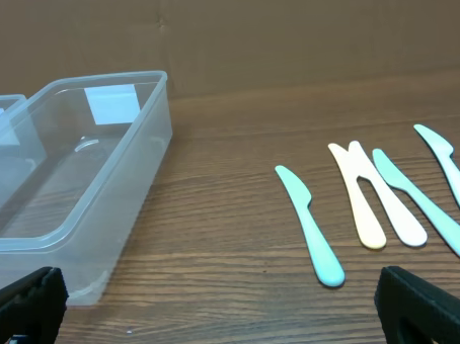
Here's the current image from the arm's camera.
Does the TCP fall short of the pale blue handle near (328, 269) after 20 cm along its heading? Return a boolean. False
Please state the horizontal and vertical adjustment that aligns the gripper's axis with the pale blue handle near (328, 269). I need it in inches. right: 3.7 / down: 5.1
